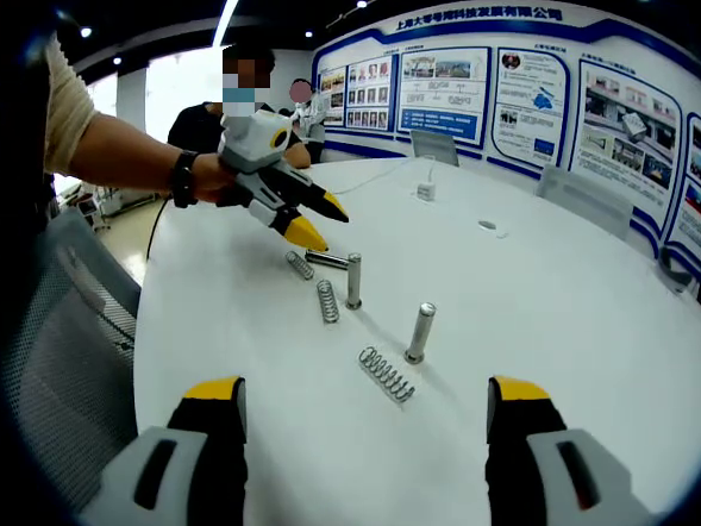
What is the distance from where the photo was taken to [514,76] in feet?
4.262

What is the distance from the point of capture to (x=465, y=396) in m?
0.159

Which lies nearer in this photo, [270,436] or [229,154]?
[270,436]

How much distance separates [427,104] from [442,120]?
26.7 centimetres

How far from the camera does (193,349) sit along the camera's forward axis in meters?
0.191

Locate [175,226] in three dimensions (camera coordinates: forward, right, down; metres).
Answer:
(0.427, -0.365, -0.075)

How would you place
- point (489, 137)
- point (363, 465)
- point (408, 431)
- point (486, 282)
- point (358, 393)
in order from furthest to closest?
point (489, 137)
point (486, 282)
point (358, 393)
point (408, 431)
point (363, 465)

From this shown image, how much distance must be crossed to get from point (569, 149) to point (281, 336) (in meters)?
2.165

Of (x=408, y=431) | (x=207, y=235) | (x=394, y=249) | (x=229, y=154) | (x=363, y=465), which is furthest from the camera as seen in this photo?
(x=207, y=235)

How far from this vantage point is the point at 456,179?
0.808m

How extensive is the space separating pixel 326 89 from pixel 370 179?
13.145 ft

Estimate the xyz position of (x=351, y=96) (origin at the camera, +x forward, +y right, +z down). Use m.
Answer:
(3.138, -0.021, -2.455)

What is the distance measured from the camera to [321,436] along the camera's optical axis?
0.138m

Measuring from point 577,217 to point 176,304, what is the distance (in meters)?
1.113

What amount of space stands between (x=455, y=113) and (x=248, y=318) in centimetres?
255.4

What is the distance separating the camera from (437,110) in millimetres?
2123

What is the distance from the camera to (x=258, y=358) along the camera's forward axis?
0.627 ft

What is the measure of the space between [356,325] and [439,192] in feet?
1.738

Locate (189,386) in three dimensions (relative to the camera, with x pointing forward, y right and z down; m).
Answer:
(0.157, -0.134, 0.100)

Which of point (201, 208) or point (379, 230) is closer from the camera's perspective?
point (379, 230)

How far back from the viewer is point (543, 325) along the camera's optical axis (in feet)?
0.709

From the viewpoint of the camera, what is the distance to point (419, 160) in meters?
1.143

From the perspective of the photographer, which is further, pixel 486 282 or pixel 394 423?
pixel 486 282
